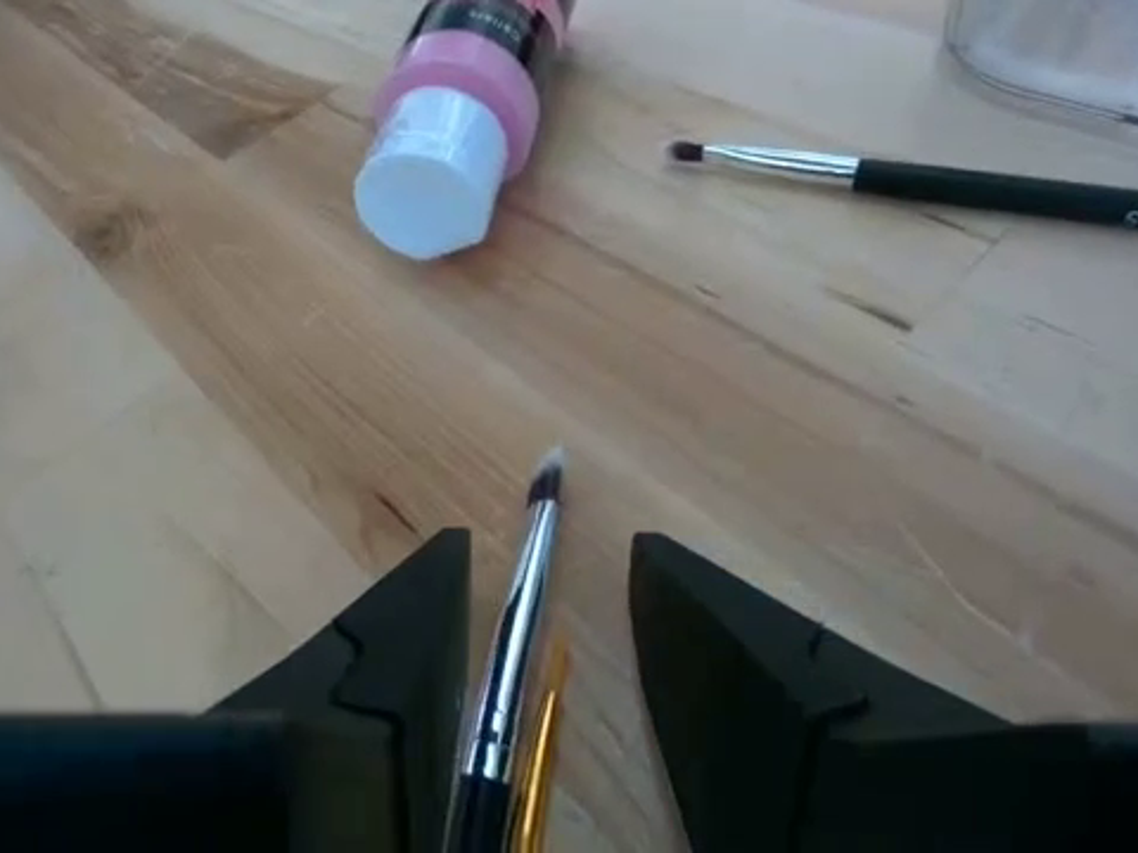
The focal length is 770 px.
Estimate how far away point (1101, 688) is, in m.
0.094
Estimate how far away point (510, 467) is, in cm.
13.1
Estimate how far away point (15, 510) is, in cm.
14.8
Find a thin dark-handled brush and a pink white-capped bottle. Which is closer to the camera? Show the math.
Thin dark-handled brush: pixel (536, 515), depth ≈ 12.3 cm
Pink white-capped bottle: pixel (461, 107), depth ≈ 14.8 cm
Compare the depths: 12.3 < 14.8
Closer to the camera: thin dark-handled brush
